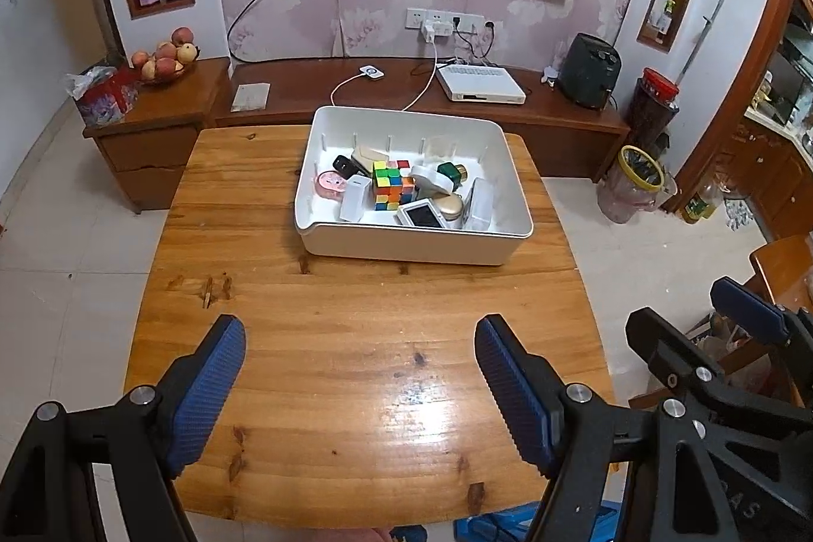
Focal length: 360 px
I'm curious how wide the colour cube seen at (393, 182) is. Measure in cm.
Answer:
The colour cube seen at (393, 182) has a width of 5.6 cm.
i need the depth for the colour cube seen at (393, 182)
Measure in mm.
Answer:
The colour cube seen at (393, 182) has a depth from the camera of 513 mm.
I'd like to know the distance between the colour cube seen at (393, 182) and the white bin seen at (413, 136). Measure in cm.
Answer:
The direct distance between the colour cube seen at (393, 182) and the white bin seen at (413, 136) works out to 13.5 cm.
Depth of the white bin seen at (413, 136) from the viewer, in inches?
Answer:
The white bin seen at (413, 136) sits 23.8 in from the camera.
